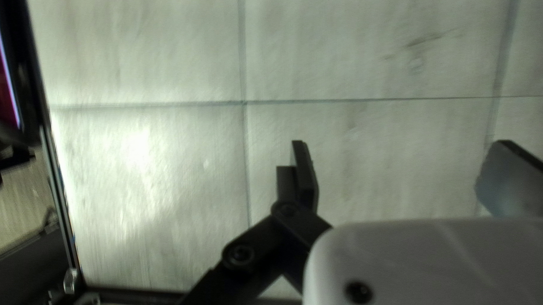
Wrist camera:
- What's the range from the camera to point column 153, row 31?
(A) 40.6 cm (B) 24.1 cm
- (A) 40.6 cm
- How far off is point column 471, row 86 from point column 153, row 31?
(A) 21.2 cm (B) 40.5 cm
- (B) 40.5 cm
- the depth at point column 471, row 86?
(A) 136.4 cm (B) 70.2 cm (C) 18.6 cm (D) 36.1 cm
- (D) 36.1 cm
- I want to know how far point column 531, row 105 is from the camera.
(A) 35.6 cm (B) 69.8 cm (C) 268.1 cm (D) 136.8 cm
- (A) 35.6 cm
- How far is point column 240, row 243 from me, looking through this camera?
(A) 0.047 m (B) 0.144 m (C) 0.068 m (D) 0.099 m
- (D) 0.099 m
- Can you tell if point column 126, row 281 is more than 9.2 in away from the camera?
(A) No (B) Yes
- (B) Yes
